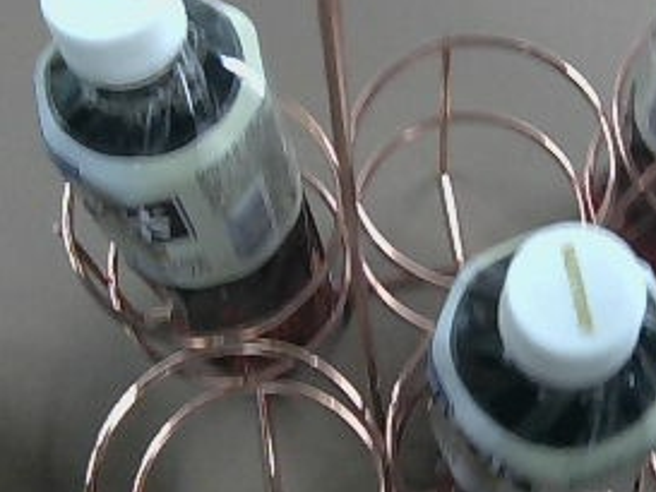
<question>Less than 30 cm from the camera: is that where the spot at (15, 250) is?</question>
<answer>no</answer>
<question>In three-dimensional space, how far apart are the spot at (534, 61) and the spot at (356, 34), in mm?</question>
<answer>roughly 79 mm</answer>
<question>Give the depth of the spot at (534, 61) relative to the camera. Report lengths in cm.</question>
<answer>roughly 48.4 cm</answer>
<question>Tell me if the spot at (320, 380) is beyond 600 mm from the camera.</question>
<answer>no</answer>
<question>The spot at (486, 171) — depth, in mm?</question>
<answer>roughly 469 mm</answer>
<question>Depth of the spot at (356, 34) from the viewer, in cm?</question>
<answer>roughly 49.3 cm</answer>
